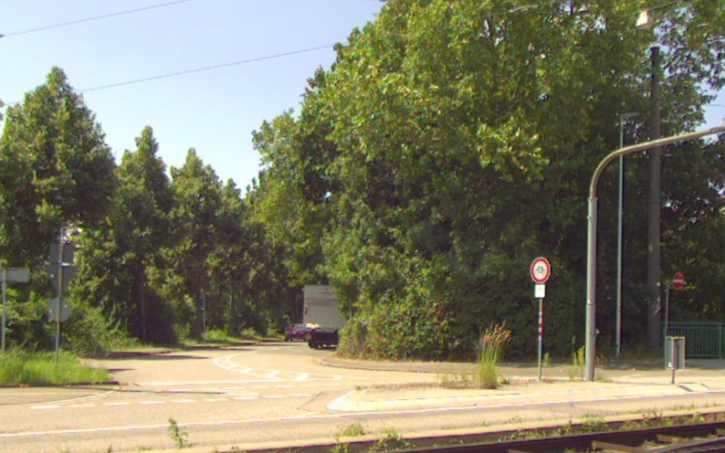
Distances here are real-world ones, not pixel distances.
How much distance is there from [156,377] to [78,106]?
2209 cm

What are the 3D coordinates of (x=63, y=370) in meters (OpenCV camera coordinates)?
(-6.88, 3.17, 19.89)

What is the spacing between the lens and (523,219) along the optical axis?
118 feet

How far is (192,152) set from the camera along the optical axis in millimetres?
61625

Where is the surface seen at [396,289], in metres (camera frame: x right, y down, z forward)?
(1.30, 2.43, 36.53)

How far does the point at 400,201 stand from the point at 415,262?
471 centimetres

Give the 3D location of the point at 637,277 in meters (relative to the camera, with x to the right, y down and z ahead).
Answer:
(10.57, 1.97, 36.53)

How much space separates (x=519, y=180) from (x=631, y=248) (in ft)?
17.7

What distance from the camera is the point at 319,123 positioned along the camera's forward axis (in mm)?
47833

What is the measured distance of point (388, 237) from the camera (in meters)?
42.3

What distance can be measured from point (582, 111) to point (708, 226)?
865 cm

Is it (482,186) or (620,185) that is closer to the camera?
(482,186)

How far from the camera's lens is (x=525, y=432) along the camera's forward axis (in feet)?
36.0

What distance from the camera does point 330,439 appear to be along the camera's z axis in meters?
10.2

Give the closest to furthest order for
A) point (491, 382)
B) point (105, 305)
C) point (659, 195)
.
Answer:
1. point (491, 382)
2. point (659, 195)
3. point (105, 305)

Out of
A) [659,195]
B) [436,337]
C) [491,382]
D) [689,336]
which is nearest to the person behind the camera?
[491,382]

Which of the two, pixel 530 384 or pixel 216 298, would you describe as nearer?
pixel 530 384

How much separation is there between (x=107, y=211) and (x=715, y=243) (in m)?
29.6

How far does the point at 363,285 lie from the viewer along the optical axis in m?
38.6

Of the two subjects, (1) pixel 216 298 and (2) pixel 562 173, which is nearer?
(2) pixel 562 173

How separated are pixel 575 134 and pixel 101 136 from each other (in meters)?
19.9

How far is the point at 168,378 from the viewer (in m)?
19.5

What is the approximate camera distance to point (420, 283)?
35.6 meters
